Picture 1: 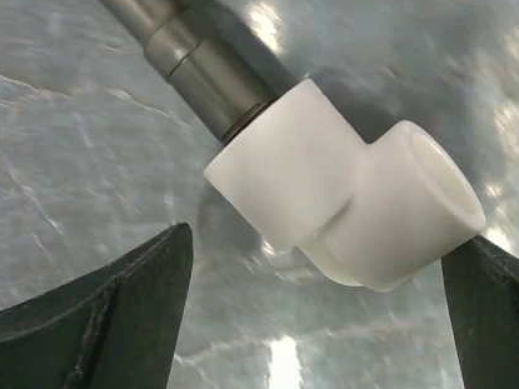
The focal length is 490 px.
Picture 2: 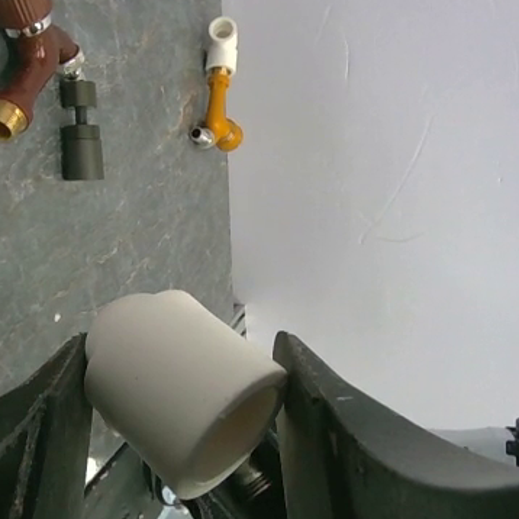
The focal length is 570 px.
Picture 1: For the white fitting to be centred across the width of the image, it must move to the left.
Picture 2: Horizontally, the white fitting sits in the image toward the left.
